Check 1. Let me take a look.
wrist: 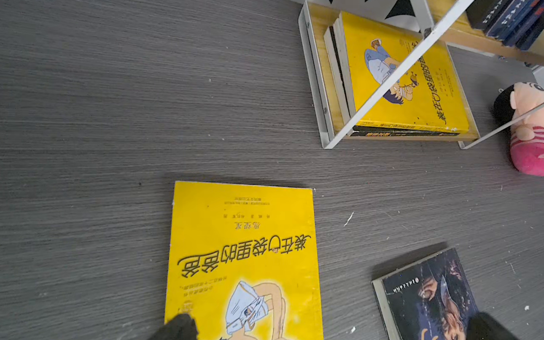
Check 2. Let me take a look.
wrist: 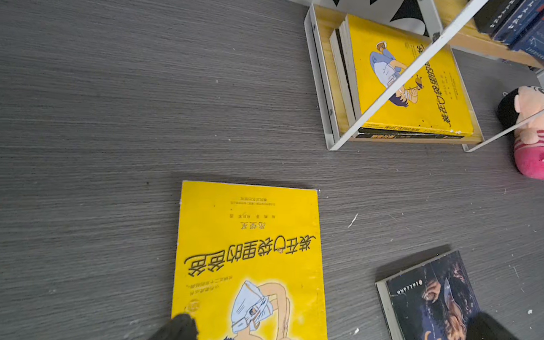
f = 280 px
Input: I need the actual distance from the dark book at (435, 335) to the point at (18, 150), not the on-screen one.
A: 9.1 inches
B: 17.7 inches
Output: B
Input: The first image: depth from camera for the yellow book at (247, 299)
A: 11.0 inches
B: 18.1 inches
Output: A
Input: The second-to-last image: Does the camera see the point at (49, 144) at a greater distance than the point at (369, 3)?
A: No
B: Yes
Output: A
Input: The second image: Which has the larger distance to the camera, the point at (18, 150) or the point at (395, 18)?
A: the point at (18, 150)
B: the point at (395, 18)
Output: B
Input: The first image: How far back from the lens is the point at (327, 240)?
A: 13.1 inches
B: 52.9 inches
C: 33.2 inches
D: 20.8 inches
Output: A
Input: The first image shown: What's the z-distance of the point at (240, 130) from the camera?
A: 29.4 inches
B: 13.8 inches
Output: B
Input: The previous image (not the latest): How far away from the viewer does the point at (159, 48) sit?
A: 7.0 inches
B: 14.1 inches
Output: B
